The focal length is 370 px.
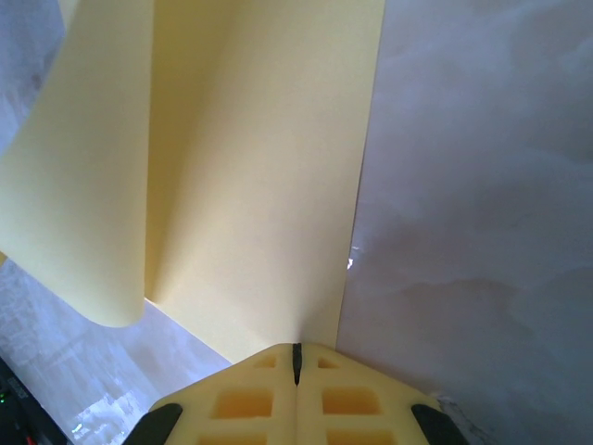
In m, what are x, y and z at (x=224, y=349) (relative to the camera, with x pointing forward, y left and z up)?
(0.116, 0.023, -0.039)

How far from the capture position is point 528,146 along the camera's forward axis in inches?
2.03

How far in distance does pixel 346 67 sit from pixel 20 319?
33.5 cm

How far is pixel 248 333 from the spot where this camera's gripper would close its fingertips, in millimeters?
20

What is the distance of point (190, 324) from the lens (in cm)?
12.5

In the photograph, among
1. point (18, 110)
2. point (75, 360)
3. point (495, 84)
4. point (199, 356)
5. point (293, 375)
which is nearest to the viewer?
point (495, 84)

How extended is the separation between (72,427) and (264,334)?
0.937 feet

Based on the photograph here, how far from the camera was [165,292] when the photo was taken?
0.424ft

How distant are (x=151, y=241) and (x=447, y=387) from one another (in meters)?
0.10

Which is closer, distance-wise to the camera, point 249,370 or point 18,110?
point 249,370

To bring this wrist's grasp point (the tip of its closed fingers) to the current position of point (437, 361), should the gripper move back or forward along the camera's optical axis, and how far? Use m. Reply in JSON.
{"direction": "back", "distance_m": 0.022}

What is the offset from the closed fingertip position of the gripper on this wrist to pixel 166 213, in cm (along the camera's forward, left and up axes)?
(1.9, 4.1, 3.9)

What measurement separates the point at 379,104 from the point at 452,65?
13 mm

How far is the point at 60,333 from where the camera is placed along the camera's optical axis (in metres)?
0.23

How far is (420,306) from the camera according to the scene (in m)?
0.07

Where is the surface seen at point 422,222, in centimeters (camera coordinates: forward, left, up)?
(6.4, -2.2, 0.1)

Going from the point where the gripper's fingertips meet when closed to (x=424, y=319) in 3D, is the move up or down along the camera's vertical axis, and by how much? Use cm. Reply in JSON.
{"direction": "up", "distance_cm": 1.7}

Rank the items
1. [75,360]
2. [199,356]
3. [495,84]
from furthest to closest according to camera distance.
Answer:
[75,360], [199,356], [495,84]

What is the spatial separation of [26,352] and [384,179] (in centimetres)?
37.0

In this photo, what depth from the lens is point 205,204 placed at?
0.10 meters

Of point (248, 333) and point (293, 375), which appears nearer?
point (293, 375)

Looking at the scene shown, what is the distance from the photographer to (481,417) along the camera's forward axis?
6.9 cm

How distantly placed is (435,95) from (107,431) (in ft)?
0.88

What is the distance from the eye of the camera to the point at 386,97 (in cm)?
6.2

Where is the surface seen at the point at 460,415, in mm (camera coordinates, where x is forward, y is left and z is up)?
(71, -32, -37)

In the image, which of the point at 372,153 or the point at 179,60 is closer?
the point at 372,153

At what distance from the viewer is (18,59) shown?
14.8 centimetres
